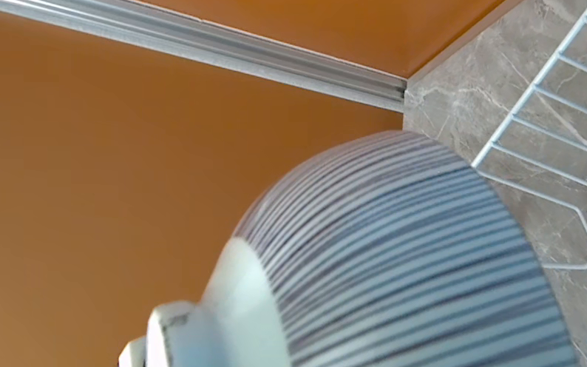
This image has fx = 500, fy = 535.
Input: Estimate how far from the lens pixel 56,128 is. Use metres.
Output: 0.689 m.
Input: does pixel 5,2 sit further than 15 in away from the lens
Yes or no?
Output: Yes.
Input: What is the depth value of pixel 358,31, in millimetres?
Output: 687 mm.
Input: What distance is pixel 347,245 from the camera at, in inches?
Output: 3.5 in.
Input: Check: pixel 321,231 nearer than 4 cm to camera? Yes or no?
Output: No.
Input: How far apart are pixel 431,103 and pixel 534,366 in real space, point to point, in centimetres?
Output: 62.3 cm.
